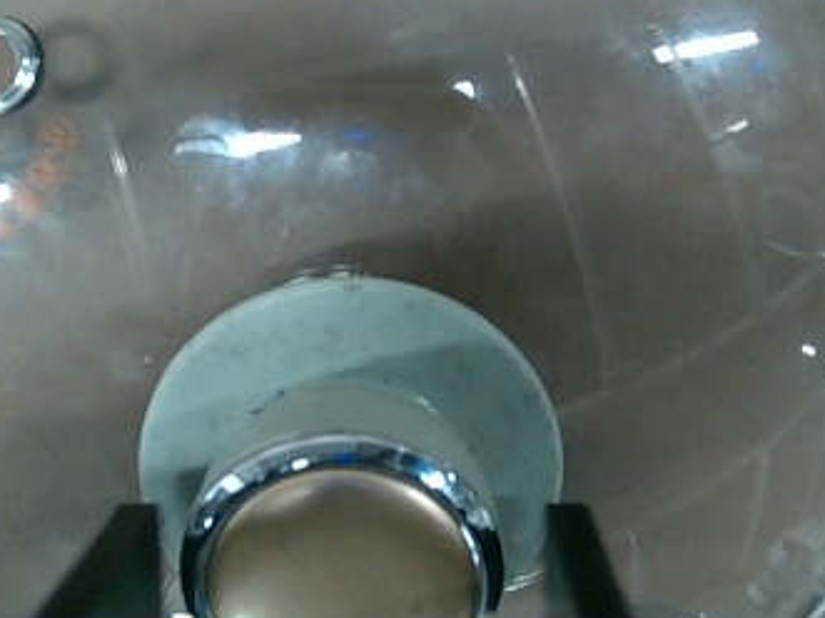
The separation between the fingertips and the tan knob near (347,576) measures 4.3cm.
